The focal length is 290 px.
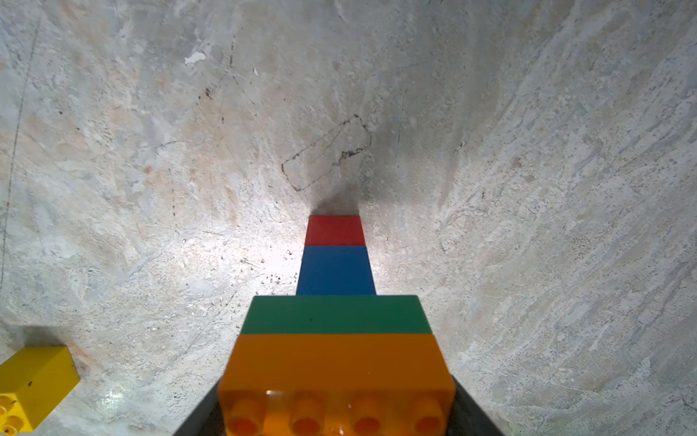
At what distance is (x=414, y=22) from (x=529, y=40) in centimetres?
6.3

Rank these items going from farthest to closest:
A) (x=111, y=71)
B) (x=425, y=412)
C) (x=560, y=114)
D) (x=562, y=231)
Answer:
(x=562, y=231)
(x=560, y=114)
(x=111, y=71)
(x=425, y=412)

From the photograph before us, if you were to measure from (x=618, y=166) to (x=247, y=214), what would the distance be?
23.1 cm

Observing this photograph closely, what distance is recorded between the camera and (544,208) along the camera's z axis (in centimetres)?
19.2

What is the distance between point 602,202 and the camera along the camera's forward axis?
0.635ft

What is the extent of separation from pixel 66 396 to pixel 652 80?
424mm

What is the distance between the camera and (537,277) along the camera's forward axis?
20.7 cm

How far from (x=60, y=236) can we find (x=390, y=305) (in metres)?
0.212

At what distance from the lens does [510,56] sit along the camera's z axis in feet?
0.534

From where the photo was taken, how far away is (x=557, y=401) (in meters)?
0.246

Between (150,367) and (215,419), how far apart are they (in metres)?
0.188

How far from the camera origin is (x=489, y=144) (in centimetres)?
17.7

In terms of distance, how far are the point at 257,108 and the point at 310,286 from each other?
10.0 cm

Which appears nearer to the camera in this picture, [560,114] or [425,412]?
[425,412]

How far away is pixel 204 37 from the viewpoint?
148 millimetres

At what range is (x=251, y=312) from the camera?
3.84 inches

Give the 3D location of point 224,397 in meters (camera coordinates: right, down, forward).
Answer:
(-0.034, 0.045, 0.074)

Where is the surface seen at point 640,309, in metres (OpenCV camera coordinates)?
(0.216, 0.064, 0.222)

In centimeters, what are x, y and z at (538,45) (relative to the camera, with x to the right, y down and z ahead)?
(10.1, -8.6, 16.2)

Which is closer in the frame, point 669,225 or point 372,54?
point 372,54

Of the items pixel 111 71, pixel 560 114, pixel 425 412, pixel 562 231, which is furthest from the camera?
pixel 562 231

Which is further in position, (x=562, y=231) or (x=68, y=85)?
(x=562, y=231)

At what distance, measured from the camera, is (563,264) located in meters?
0.205
